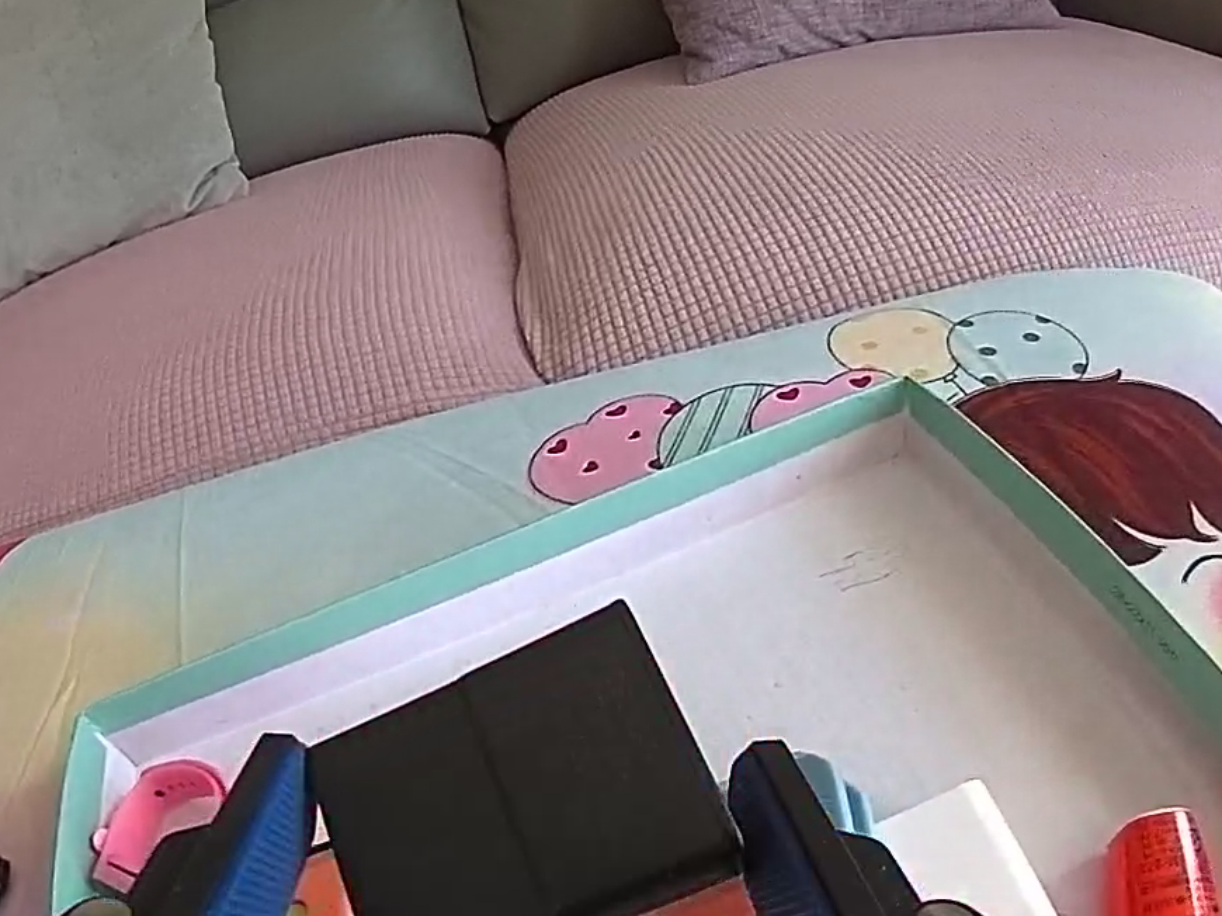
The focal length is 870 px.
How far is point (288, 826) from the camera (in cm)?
10.1
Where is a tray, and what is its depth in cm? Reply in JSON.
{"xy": [1033, 502], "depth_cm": 21.1}
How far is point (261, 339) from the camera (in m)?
0.49
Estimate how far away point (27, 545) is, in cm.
39.7
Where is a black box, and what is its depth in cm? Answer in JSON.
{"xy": [527, 798], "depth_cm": 10.4}
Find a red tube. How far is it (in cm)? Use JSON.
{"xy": [1166, 874], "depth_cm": 13.2}
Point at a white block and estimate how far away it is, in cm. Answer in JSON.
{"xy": [976, 863], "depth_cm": 14.5}
